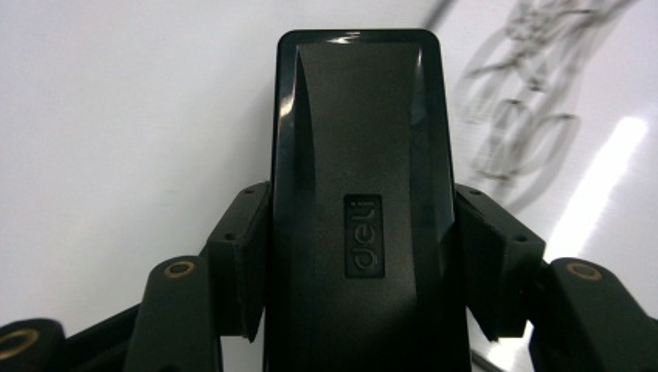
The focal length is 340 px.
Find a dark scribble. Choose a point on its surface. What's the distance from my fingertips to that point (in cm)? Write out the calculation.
Where the fingertips would meet: pixel (357, 208), depth: about 11.4 cm
Dark scribble: pixel (517, 86), depth: about 12.4 cm
Forward = object depth - fingertip depth = 12.4 - 11.4 = 1.0 cm
Right of the fingertips: about 6.0 cm
Down from the fingertips: about -4.5 cm
Straight-line distance = sqrt(forward^2 + right^2 + down^2) = sqrt(1.0^2 + 6.0^2 + (-4.5)^2) = 7.6 cm
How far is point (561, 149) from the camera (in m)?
0.117
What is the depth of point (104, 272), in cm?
13.0
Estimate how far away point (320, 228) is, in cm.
7.6
